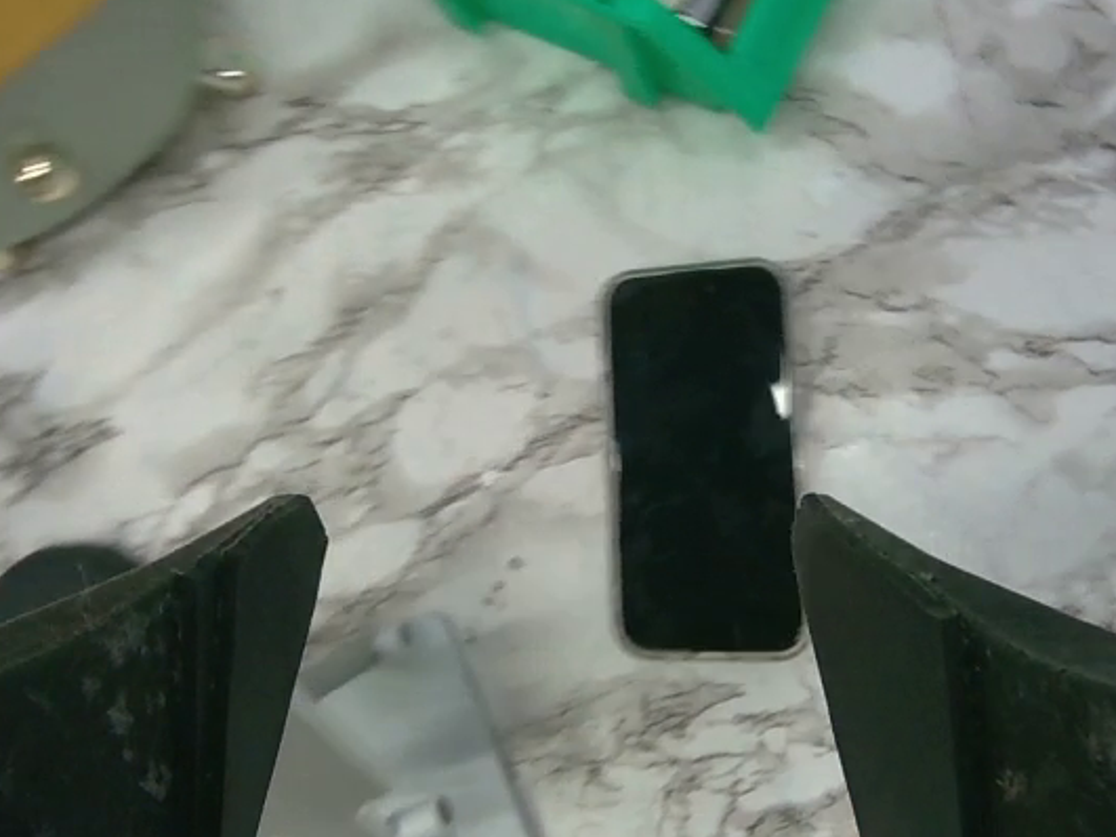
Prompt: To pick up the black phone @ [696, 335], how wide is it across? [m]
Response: 0.069 metres.

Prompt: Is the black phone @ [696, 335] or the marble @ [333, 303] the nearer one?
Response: The black phone.

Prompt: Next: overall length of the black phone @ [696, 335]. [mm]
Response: 147 millimetres.

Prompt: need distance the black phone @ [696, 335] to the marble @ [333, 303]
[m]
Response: 0.165 metres.

